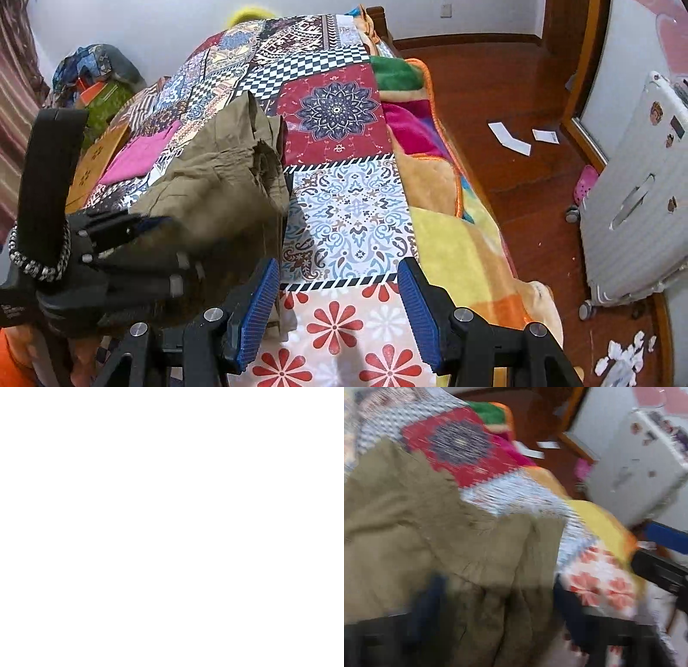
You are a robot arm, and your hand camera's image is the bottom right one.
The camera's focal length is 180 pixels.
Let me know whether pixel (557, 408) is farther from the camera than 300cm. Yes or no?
No.

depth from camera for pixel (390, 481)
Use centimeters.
Somewhere near 17cm.

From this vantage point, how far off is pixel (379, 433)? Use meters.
It's about 0.24m away.

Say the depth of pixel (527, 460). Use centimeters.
It's 37cm away.

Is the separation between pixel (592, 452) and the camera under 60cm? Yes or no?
No.

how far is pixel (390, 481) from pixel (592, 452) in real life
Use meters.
Somewhere around 1.27m.

